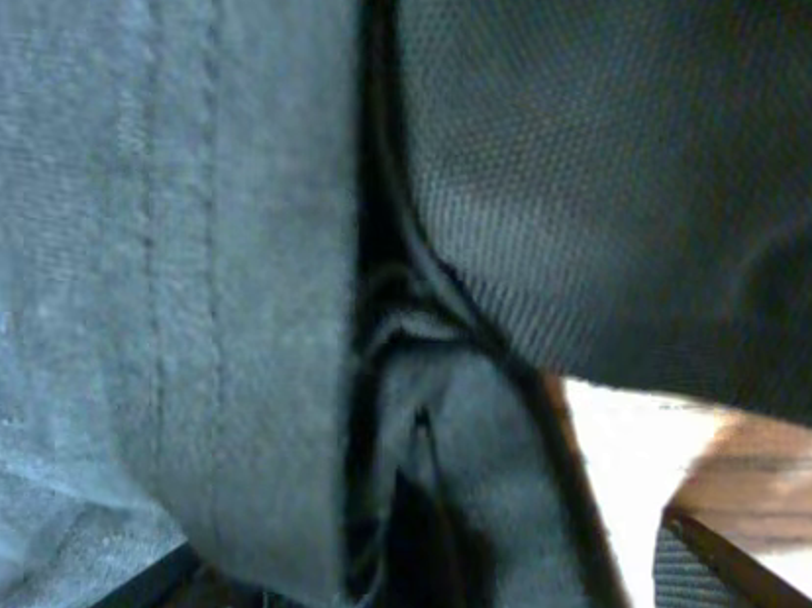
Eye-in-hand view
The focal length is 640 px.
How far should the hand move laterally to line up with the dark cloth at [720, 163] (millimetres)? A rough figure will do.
26 millimetres to the right
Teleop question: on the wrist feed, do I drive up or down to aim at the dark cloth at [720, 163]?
up
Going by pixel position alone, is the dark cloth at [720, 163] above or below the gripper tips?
above
